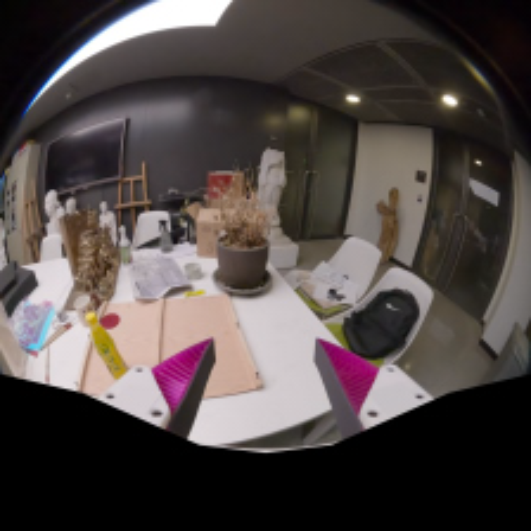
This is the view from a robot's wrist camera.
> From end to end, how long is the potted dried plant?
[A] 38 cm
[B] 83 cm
A
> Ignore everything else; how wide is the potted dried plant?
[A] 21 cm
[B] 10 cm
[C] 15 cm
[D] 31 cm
A
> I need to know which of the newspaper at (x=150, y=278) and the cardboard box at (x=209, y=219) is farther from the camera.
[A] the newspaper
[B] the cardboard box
B
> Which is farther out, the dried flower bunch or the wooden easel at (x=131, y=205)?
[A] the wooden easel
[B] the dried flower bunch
A
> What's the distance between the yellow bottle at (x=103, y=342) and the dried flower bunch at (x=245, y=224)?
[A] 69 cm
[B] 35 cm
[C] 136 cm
A
